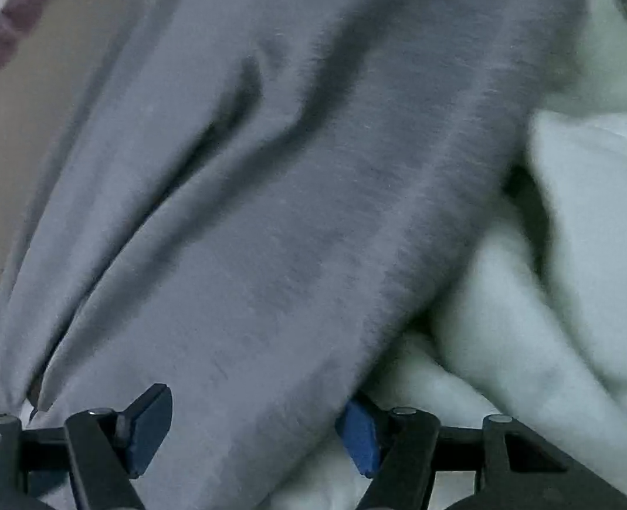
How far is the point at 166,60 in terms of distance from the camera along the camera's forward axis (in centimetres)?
36.5

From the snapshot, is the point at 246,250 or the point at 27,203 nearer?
the point at 246,250

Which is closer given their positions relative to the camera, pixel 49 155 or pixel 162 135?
pixel 162 135

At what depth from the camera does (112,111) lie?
0.42m

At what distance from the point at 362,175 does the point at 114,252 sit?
0.25m

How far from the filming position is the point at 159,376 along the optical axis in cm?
29.3

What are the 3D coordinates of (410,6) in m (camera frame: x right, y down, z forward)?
(0.060, -0.145, 0.221)

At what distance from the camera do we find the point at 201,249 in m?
0.29

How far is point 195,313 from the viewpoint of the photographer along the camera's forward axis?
0.927 feet

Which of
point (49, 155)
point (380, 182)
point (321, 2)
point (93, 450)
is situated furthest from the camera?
point (49, 155)

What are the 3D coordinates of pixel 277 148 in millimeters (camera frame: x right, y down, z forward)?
(-21, -66, 264)

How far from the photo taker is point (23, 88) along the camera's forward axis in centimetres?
46.8

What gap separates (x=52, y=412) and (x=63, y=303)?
13.0 centimetres

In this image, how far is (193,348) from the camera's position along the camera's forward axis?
0.904 ft

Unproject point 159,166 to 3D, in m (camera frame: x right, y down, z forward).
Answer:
(-0.121, -0.073, 0.330)

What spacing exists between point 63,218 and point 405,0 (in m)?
0.43

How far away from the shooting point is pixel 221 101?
0.30m

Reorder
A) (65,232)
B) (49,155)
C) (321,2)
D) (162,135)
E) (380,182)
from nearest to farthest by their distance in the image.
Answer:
(380,182) < (321,2) < (162,135) < (65,232) < (49,155)

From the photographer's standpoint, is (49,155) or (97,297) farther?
(49,155)

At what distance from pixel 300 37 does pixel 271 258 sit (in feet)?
0.49

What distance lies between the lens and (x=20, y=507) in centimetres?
4.6

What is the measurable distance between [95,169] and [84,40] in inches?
8.75

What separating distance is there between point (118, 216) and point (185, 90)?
0.12m
